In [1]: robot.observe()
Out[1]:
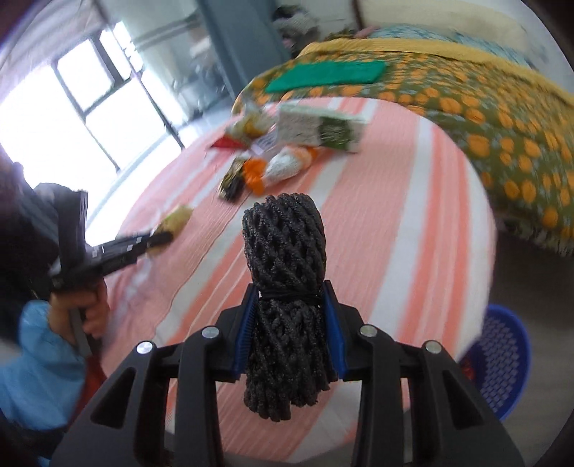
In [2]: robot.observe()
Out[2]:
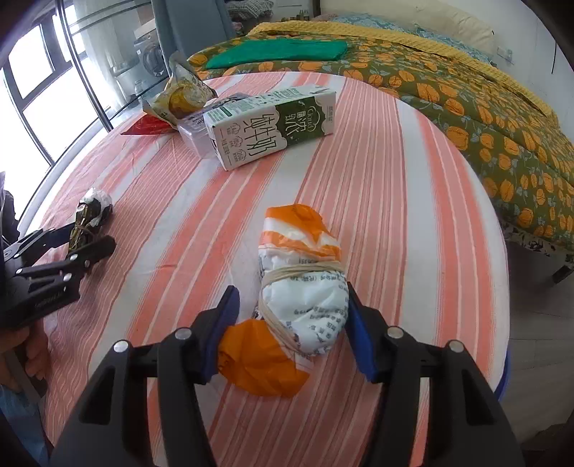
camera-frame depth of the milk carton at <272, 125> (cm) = 17.0
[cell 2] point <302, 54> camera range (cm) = 36.9
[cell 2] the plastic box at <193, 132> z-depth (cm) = 18.1
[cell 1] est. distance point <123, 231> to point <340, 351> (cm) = 48.4
